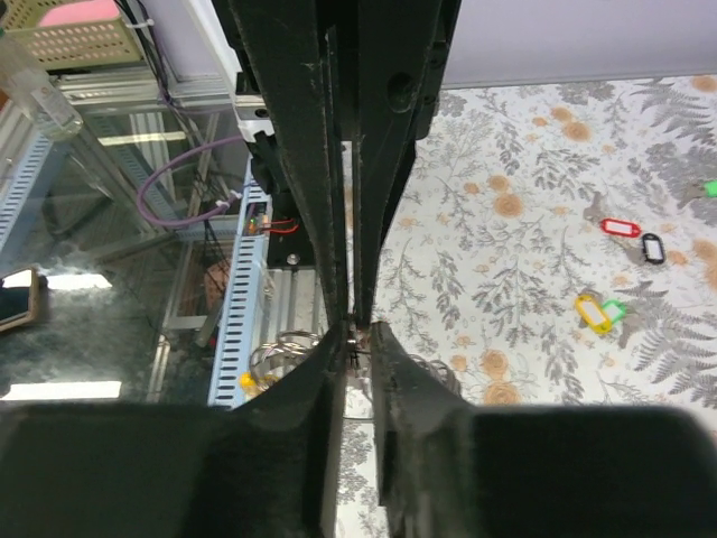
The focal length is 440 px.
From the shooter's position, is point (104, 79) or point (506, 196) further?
point (104, 79)

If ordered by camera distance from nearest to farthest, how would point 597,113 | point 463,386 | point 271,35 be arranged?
point 271,35, point 463,386, point 597,113

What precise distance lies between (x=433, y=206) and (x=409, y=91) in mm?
485

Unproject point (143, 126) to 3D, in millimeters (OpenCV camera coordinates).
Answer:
(-363, -246, 723)

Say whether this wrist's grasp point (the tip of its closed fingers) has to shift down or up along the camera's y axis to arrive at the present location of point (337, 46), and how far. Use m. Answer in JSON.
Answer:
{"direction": "up", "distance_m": 0.076}

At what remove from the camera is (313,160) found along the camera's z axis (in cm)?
12.4

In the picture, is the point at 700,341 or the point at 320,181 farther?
the point at 700,341

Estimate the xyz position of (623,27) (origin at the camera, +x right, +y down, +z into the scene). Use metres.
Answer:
(0.417, -0.394, 0.693)

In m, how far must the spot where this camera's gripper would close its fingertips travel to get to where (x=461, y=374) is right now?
0.354

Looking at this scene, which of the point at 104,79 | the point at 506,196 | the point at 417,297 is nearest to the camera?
the point at 417,297

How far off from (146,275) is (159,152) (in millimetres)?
229

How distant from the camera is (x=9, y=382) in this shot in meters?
0.501

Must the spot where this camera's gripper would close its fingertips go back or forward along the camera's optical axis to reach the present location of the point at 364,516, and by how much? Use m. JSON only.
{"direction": "forward", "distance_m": 0.264}

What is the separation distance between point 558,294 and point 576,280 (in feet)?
0.099

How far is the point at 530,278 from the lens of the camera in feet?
1.730

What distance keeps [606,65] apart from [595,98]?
0.411 feet

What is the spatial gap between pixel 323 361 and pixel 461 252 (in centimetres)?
47.0

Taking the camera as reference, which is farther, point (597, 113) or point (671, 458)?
point (597, 113)

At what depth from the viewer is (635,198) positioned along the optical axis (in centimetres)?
57.6

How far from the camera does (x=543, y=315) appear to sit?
0.503 metres

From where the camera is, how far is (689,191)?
57.7 cm

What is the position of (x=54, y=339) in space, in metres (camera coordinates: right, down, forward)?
(-0.375, 0.079, 0.527)

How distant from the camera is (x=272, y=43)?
0.106 metres

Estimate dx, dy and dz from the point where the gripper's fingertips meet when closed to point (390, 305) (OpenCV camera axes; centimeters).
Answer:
(3.4, 1.9, 37.3)

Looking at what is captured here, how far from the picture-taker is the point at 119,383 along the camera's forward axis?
49.4 cm

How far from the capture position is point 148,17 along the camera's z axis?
2.185 feet

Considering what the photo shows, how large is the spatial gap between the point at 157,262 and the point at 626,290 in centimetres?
58.6
